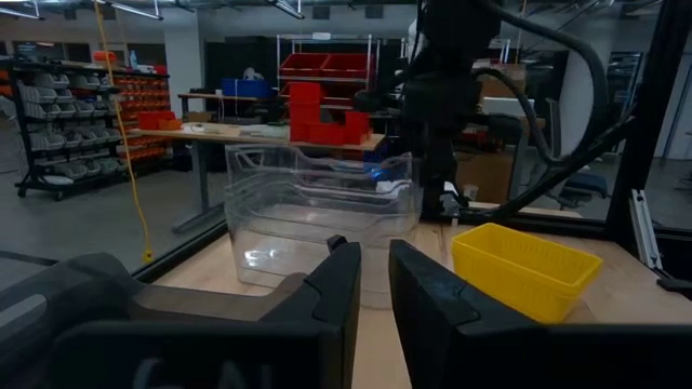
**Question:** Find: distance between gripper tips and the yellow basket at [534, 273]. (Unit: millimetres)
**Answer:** About 354 millimetres from the yellow basket at [534, 273].

